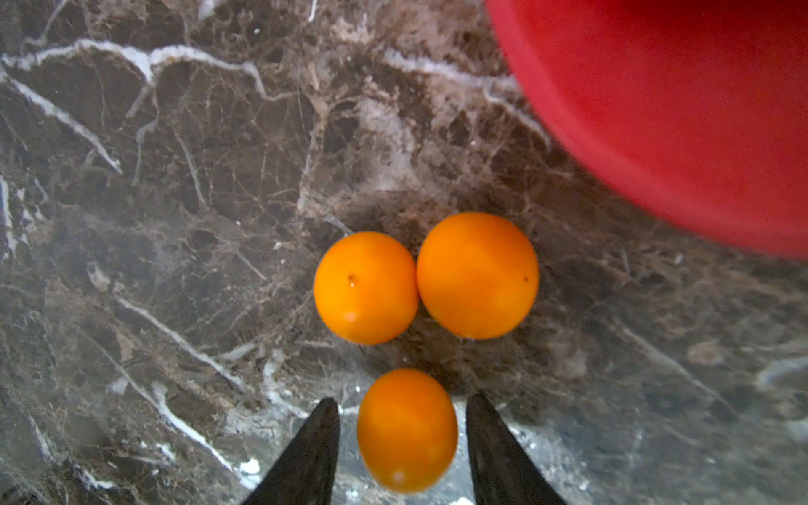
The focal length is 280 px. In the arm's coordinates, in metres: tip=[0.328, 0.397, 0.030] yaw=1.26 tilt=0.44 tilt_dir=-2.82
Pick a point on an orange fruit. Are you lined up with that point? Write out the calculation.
Orange fruit: at (478, 264)
Where the gripper would land: (404, 412)
Error right in the image ≈ 0.023 m
Error up in the image ≈ 0.050 m
Image right, in the arm's axes = (cos(yaw), sin(yaw)) = (cos(1.26), sin(1.26)) = (0.306, 0.952)
Image up, in the arm's axes = (-sin(yaw), cos(yaw)) = (-0.952, 0.306)
Move = error right * image right + error up * image up = 0.023 * (0.306, 0.952) + 0.050 * (-0.952, 0.306) = (-0.041, 0.037) m
Target = tip + move = (0.328, 0.397) + (-0.041, 0.037) = (0.287, 0.434) m
Length of the move = sqrt((-0.041)^2 + 0.037^2) = 0.055 m
Lined up (within 0.02 m)? 0.055 >= 0.02, so no
